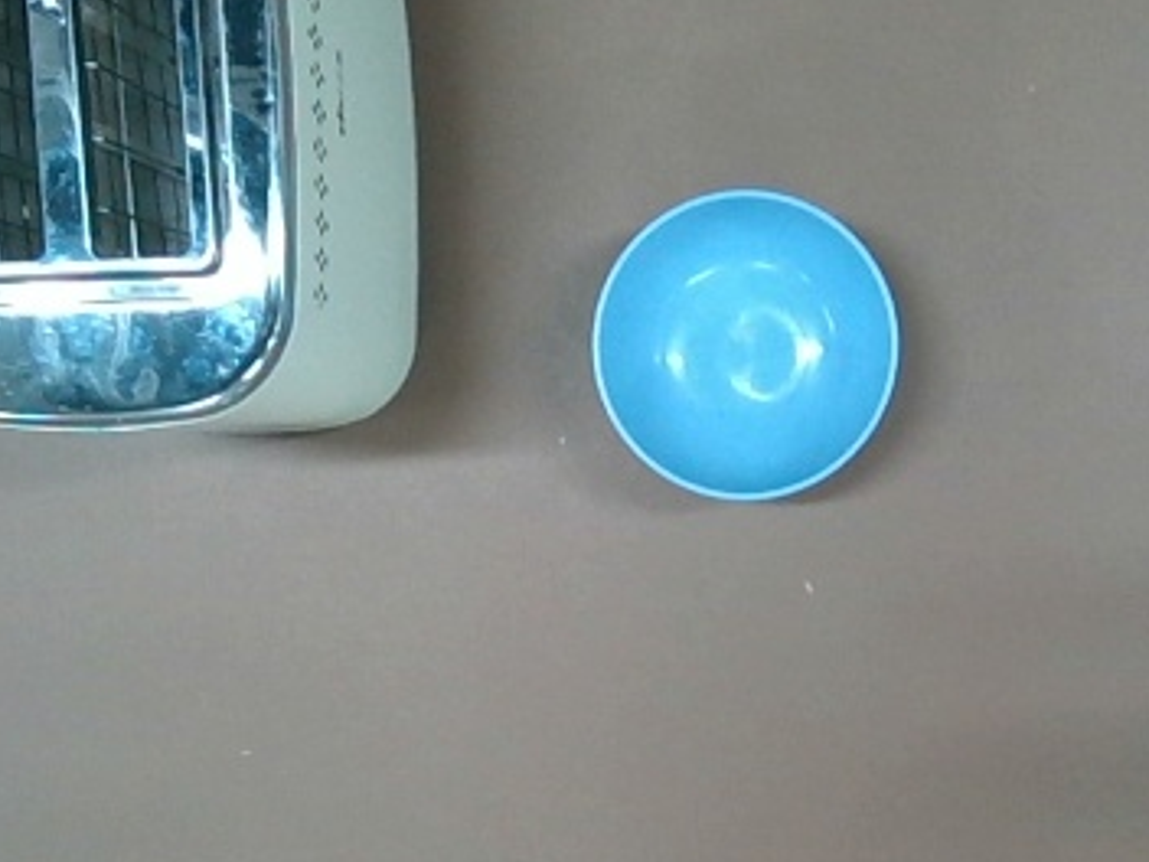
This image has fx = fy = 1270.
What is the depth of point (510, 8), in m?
0.593
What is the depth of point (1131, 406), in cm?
60.7
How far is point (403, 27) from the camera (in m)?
0.565
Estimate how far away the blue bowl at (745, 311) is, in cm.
56.9
